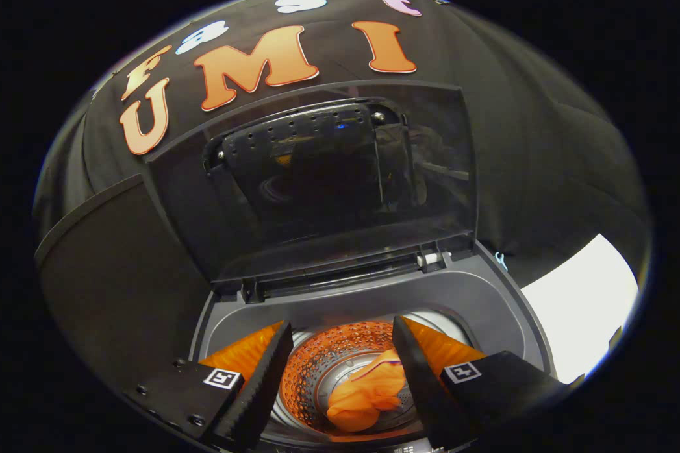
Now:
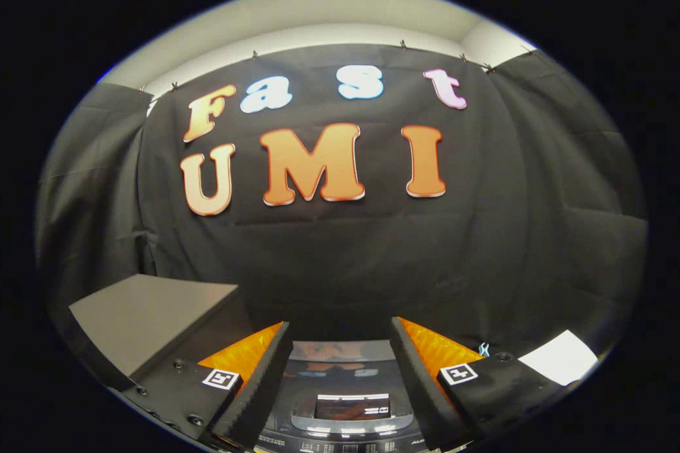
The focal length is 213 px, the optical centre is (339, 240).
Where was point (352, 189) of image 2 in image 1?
[302, 71]
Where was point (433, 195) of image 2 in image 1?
[403, 72]
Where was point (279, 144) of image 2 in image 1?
[214, 58]
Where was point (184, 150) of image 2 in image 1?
[122, 108]
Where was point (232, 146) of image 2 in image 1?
[166, 79]
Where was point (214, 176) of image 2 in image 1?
[150, 112]
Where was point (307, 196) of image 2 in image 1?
[250, 89]
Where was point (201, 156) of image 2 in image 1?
[137, 102]
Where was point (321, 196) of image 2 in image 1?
[266, 84]
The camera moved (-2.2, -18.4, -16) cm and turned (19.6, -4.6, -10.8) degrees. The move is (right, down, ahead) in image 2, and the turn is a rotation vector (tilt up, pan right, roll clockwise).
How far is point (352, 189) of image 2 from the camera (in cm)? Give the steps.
In image 1: (302, 71)
Lens distortion: too large to triangulate
Estimated depth ≈ 76.5 cm
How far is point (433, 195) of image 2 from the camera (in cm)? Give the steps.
In image 1: (403, 72)
Lens distortion: too large to triangulate
Estimated depth ≈ 75.5 cm
